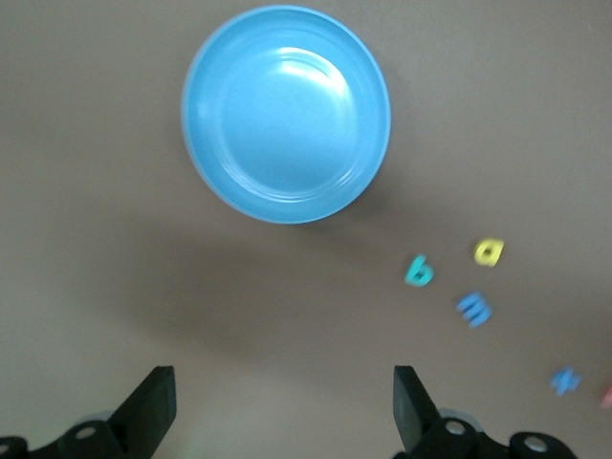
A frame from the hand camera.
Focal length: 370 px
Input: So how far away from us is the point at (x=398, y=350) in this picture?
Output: Around 452 mm
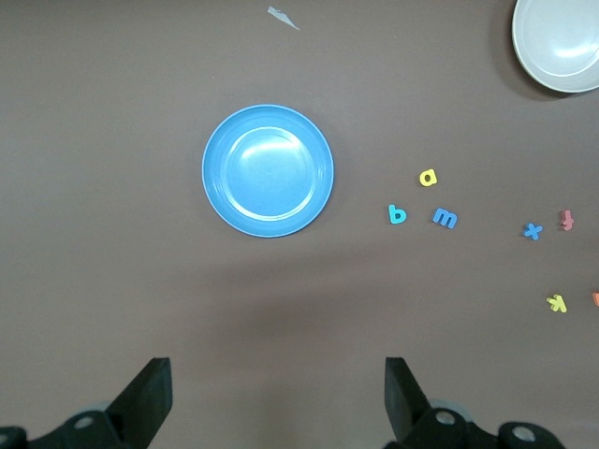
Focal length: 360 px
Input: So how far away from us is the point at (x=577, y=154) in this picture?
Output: Around 577 mm
